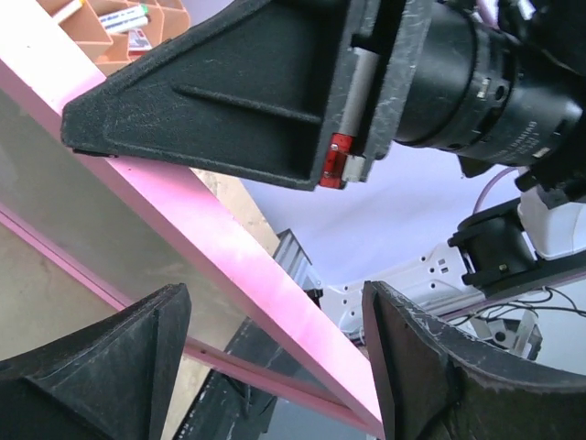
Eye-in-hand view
**Report the depth value at the surface at (x=504, y=231). [centimetres] Number only.**
43.0

**Are the camera and the surface at (x=268, y=111) separated by more than 20 centimeters? (yes/no)**
no

**Quick one: how much further out is the surface at (x=487, y=160) than the surface at (x=533, y=369)? [centimetres] Number only.**
12.7

**Pick the farther one: the surface at (x=227, y=65) or the surface at (x=220, y=406).**
surface at (x=220, y=406)

**Quick check: how far is the surface at (x=268, y=111) from the surface at (x=220, y=406)? [centimetres] Number only.**
47.7

**What's the depth of the surface at (x=549, y=67) in this frame? [centimetres] Number only.**
16.8

**What's the as-the-crow-flies distance from the surface at (x=533, y=369) to the surface at (x=227, y=65)? [centimetres] Number only.**
11.5

